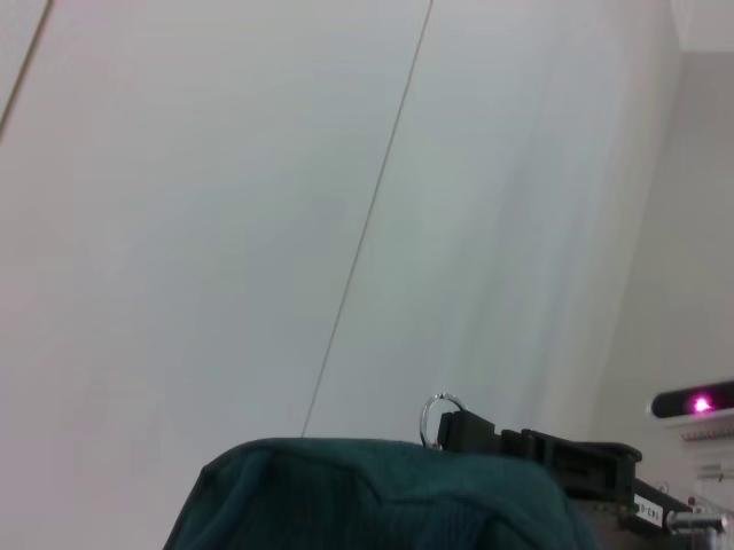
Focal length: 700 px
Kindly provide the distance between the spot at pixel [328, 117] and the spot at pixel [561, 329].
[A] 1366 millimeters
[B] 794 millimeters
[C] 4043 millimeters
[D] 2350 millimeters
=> B
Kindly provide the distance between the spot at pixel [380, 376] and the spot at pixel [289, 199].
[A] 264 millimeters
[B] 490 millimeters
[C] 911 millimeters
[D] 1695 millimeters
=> A
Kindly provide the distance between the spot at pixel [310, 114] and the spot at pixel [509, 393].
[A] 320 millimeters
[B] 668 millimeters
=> B
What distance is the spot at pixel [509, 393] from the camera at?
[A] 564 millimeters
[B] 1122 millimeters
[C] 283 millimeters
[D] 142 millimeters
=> B
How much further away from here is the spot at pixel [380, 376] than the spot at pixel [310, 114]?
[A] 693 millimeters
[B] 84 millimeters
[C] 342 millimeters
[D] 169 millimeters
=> D
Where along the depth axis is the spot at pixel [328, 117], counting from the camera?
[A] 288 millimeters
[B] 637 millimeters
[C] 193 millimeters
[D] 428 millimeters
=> B
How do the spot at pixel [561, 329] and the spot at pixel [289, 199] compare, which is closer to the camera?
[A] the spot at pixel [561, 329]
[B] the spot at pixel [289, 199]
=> B
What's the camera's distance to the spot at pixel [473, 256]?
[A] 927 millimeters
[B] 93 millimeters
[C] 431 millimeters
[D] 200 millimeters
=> A
